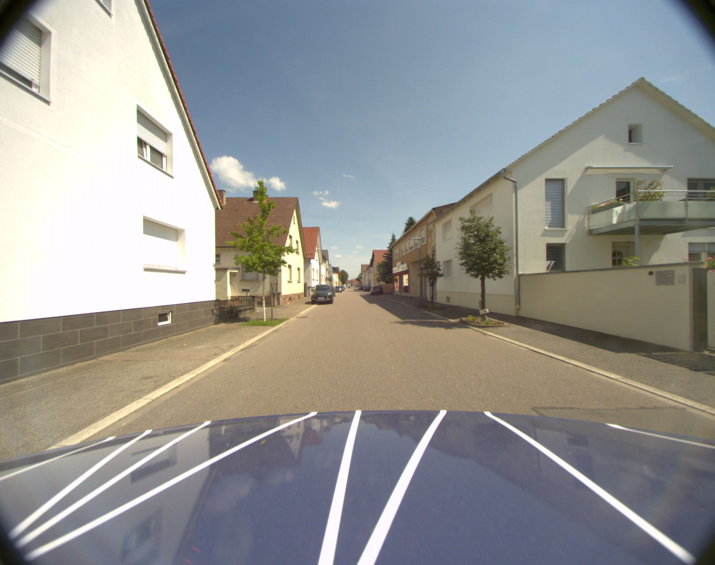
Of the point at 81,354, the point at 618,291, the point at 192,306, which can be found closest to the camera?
the point at 81,354

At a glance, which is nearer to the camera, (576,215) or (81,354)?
(81,354)

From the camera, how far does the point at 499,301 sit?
38.8 ft

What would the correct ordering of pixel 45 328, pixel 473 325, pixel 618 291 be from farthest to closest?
pixel 473 325 → pixel 618 291 → pixel 45 328

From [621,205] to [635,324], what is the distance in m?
6.45

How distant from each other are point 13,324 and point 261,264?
268 inches

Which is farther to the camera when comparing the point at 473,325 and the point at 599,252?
the point at 599,252

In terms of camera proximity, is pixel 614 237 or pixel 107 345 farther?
pixel 614 237

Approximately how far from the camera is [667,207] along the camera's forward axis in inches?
352

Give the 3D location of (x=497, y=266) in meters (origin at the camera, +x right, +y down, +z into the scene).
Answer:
(5.07, -0.69, 9.19)

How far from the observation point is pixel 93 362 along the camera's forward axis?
5.19 metres

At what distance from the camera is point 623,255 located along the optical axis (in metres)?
11.3

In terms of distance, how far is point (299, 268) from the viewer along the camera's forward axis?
2540 centimetres

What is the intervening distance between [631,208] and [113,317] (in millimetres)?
16243

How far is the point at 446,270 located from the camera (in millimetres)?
18695

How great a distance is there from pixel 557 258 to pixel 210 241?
16790mm

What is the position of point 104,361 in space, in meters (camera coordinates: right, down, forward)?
(-5.50, 1.64, 5.43)

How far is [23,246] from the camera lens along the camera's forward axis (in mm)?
4121

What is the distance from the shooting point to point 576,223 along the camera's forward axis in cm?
1078

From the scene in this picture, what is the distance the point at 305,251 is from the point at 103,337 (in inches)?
884

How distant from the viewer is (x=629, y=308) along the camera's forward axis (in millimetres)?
6149

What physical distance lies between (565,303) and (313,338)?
825 cm

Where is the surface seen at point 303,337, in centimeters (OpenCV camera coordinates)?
(-183, 175, 836)
